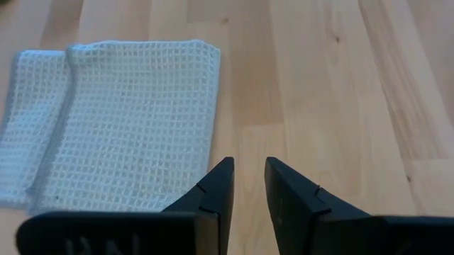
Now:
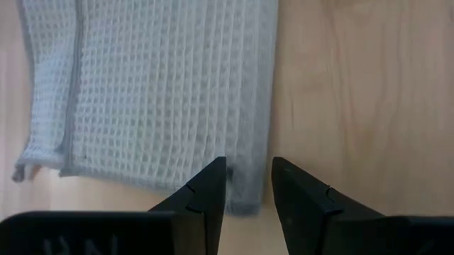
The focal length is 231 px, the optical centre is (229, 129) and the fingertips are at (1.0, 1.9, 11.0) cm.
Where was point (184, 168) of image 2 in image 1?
[149, 208]
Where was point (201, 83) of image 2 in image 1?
[166, 154]
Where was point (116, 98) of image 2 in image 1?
[97, 153]
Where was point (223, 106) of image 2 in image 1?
[180, 171]
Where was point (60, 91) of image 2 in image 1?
[38, 142]
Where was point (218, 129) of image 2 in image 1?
[176, 184]
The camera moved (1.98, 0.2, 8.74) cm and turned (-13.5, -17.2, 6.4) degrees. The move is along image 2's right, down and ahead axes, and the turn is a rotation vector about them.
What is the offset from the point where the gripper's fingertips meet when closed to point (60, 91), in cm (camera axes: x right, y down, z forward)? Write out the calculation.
Same point in image 1: (38, 142)
Lens distortion: small
Corrected for the turn = (38, 142) rotated by (13.5, 17.2, -6.4) degrees = (133, 104)
Parallax in x = 133 − 60 = 73 px
Pixels from centre = 133 − 229 = -96 px
Depth = (focal length × move right − pixels from centre × move ahead) ÷ parallax = (231 × 1.98 − (-96) × 8.74) ÷ 73 = (457.38 − (-839.04)) ÷ 73 = 1296.42 ÷ 73 = 17.8 cm
Right of the camera ≈ -13.2 cm
Down from the camera ≈ -3.0 cm
From the fingertips = (right, down, depth) − fingertips = (-13.2, -3.0, 17.8) − (1.0, 1.9, 11.0) = (-14.2, -4.9, 6.8) cm
If I closed now, would that point be between the fingertips? no
